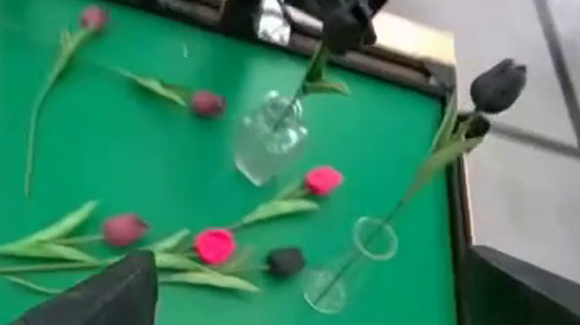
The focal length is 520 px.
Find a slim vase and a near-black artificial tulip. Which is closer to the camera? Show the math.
Slim vase: at (340, 278), depth: about 57.8 cm
Near-black artificial tulip: at (499, 85), depth: about 40.1 cm
Compare the depths: 40.1 < 57.8
Closer to the camera: near-black artificial tulip
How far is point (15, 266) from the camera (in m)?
0.551
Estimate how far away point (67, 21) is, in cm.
76.2
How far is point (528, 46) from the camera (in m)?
2.501
